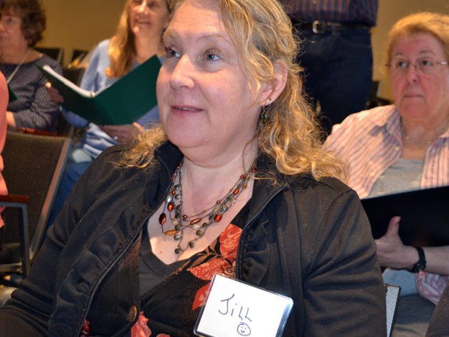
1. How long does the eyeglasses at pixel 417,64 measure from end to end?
0.14 m.
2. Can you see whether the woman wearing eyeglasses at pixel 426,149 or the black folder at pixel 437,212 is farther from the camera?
The woman wearing eyeglasses.
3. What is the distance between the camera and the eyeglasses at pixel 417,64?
2.01 m.
